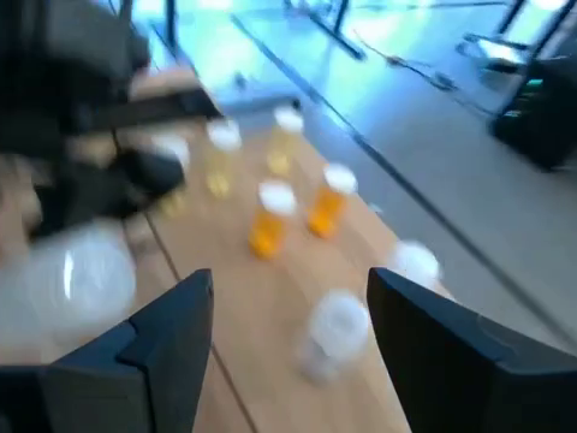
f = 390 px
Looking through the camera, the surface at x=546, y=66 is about 2.301m away.
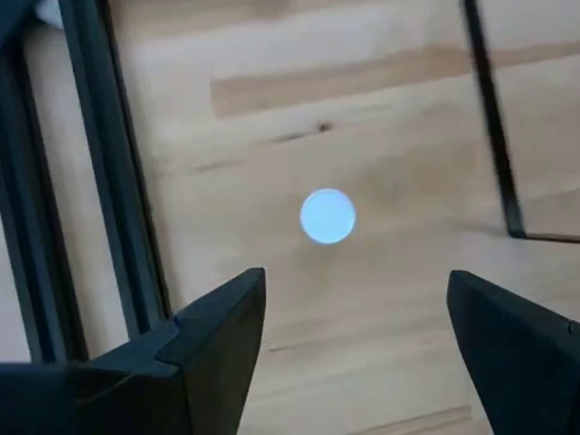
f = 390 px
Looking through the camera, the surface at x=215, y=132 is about 0.240m away.
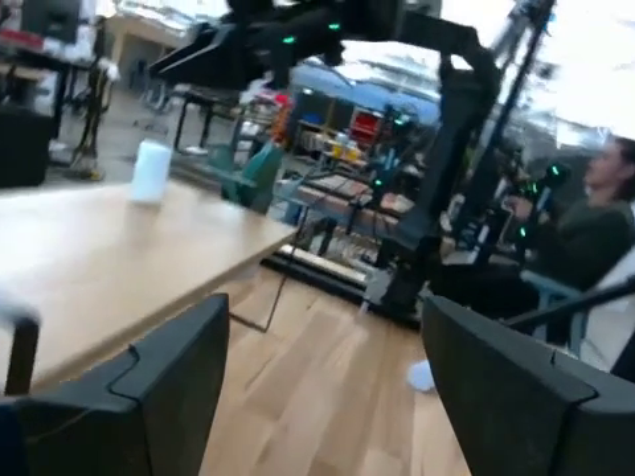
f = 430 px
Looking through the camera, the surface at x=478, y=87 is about 0.605m away.
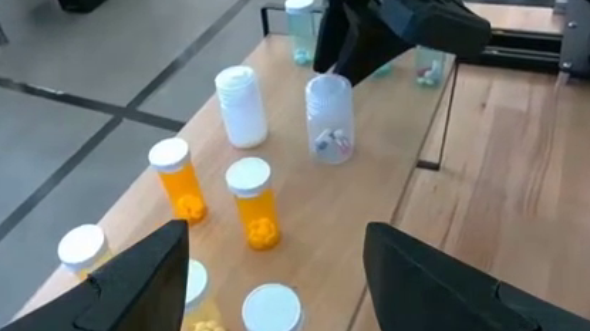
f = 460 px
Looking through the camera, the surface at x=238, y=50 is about 2.499m away.
